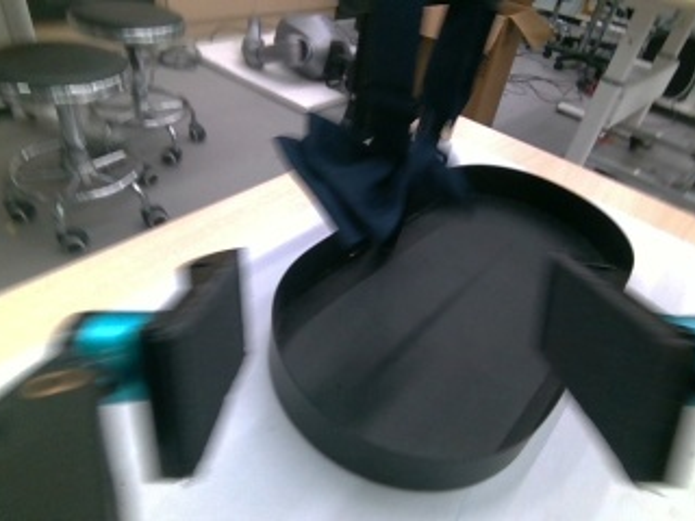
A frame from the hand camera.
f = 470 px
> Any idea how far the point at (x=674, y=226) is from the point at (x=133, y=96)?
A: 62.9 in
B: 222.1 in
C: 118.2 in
A: 62.9 in
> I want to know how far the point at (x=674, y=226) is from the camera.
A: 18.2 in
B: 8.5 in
A: 18.2 in
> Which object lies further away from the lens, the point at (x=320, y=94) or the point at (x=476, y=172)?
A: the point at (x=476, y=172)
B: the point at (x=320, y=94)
B: the point at (x=320, y=94)
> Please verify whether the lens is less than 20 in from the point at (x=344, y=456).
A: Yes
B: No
A: Yes
